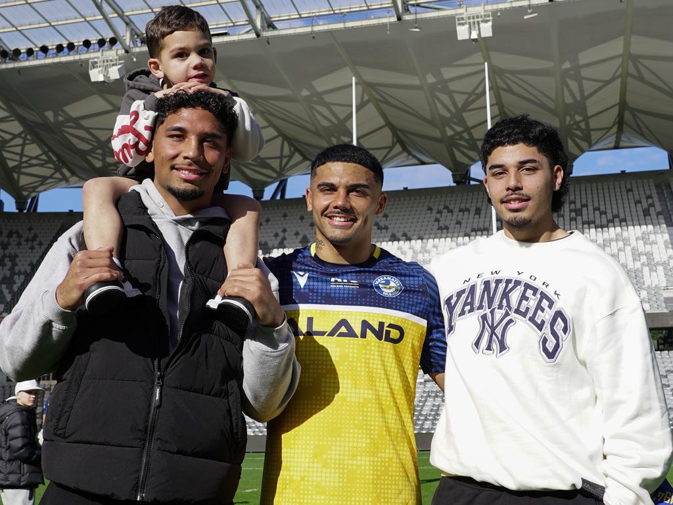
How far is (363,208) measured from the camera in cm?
280

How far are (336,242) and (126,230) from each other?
854mm

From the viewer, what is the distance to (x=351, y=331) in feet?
8.93

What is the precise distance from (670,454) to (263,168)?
96.4ft

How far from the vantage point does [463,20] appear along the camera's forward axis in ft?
57.0

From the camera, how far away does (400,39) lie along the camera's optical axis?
19328 mm

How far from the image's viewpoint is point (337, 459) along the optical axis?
8.34ft

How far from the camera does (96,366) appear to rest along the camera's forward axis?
6.82 feet

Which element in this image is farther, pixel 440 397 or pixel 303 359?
pixel 440 397

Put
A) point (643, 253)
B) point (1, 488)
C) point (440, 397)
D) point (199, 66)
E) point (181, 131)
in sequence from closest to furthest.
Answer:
1. point (181, 131)
2. point (199, 66)
3. point (1, 488)
4. point (440, 397)
5. point (643, 253)

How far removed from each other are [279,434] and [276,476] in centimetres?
15

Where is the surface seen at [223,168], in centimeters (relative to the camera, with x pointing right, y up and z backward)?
(-41, 31, -261)

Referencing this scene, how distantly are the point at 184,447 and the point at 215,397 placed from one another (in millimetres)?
172

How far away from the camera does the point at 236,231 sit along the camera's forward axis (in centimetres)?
239

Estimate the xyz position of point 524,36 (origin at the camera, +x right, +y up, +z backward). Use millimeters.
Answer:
(5070, 5834, -19156)

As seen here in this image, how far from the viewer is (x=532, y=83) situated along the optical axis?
2197cm

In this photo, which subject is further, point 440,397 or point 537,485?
point 440,397

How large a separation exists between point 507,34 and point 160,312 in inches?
740

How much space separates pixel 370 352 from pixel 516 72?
66.7 feet

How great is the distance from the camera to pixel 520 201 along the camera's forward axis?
2.59m

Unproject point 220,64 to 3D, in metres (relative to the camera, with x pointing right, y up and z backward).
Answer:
(-3.47, 5.62, -21.22)

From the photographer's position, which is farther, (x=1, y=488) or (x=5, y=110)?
(x=5, y=110)

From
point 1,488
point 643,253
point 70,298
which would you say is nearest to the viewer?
point 70,298
